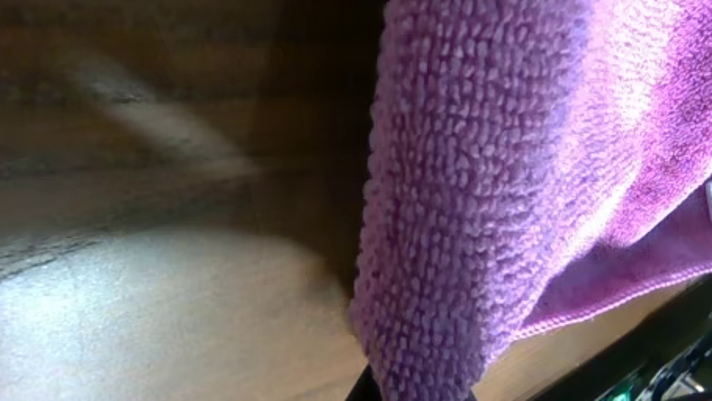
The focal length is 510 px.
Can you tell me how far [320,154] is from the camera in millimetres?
88

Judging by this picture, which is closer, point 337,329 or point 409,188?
point 409,188

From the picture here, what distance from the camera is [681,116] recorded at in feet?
0.461

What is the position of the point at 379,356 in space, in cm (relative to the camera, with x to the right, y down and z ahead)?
(0.4, 2.4, 8.0)

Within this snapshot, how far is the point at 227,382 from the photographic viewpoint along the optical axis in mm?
114

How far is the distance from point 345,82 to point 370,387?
0.154 feet

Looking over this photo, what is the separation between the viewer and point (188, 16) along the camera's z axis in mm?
63

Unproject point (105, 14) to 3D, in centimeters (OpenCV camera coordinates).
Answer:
(-2.8, -2.1, 5.9)

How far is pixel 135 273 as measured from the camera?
0.083 metres

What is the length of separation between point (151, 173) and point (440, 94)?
0.137ft

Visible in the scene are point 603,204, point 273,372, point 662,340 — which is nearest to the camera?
point 273,372

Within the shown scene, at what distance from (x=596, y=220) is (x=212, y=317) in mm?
116

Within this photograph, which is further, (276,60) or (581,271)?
(581,271)

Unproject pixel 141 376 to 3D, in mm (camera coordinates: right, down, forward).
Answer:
(-39, 32, 98)

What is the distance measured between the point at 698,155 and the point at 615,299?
56 millimetres

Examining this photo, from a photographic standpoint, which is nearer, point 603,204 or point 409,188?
point 409,188

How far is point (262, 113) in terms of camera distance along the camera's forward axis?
7.7cm

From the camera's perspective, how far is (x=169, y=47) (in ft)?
0.212

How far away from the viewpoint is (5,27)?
0.055 m

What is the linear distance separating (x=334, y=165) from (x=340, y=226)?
0.62 inches

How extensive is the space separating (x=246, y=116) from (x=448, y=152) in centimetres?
3.0

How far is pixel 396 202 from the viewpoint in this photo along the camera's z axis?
7.7 centimetres

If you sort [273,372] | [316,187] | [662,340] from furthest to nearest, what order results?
[662,340], [273,372], [316,187]
